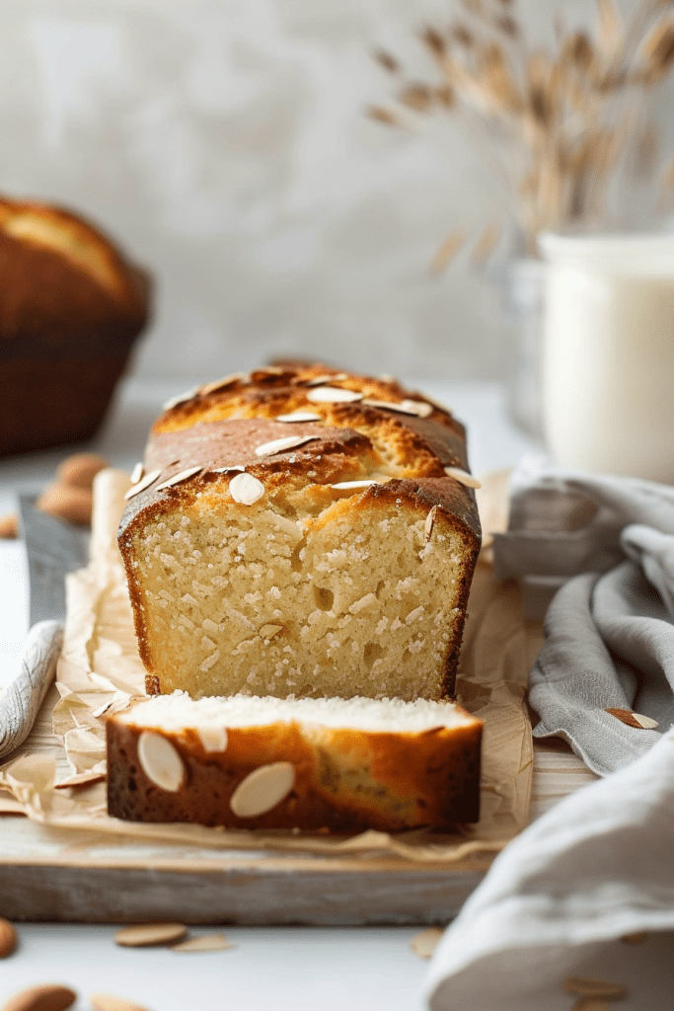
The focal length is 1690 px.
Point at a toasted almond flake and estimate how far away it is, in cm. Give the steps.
Position in the image: (150, 934)
Opposite edges: (114, 938), (186, 930)
Span in the image = sqrt((186 - 114)**2 + (938 - 930)**2) = 72 px
Physical span ~ 2.0 cm
Distance from the camera = focal length * physical span / span in the image = 1690 * 2.0 / 72 = 46.9 cm
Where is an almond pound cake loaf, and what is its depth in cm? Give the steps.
Position in the image: (294, 761)
Opposite edges: (110, 758), (479, 764)
Span in the image = sqrt((479 - 110)**2 + (764 - 758)**2) = 369 px
Physical span ~ 10.6 cm
Distance from the camera = focal length * physical span / span in the image = 1690 * 10.6 / 369 = 48.5 cm
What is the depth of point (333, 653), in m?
0.547
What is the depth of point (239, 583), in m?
0.541
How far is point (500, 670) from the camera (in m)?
0.597
